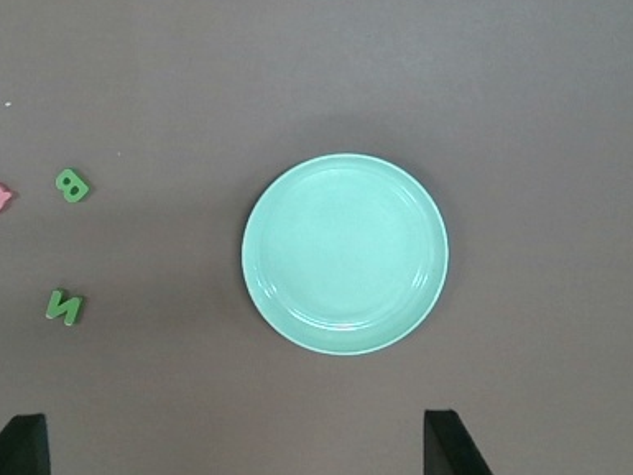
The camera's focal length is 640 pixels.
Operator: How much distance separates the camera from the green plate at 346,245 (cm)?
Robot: 62.9 centimetres from the camera.
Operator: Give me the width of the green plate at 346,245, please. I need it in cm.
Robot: Probably around 19.8 centimetres.
